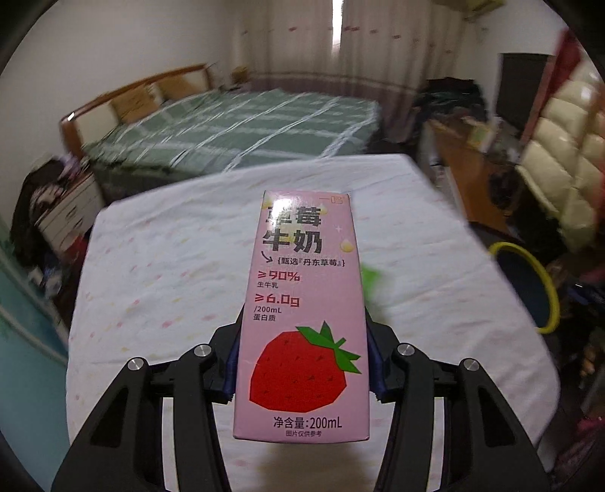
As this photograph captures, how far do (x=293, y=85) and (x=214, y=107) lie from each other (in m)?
1.485

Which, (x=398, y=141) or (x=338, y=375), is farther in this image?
(x=398, y=141)

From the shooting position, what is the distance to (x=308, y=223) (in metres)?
0.115

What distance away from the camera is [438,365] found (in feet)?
0.226

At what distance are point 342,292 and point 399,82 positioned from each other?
123.14 inches

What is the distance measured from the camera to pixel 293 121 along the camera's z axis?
120.2cm

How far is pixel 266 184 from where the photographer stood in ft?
1.183

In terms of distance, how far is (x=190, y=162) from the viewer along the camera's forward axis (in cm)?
89.9

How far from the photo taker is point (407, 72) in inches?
77.90

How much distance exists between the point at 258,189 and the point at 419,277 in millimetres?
264

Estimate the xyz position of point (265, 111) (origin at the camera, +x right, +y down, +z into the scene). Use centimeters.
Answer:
(-24.7, -98.7, 143.9)

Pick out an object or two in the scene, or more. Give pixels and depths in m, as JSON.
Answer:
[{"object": "table", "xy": [151, 284], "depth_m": 0.240}, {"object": "pink milk carton", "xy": [303, 322], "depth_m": 0.086}]

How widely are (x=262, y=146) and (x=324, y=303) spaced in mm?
989

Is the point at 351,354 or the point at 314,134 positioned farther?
the point at 314,134

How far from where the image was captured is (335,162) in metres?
0.397

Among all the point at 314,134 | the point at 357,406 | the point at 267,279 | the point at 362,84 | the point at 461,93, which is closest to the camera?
the point at 357,406

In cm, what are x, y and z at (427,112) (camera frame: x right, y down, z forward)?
(124.1, -133.6, 171.6)

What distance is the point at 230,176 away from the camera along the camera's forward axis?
36.4 centimetres
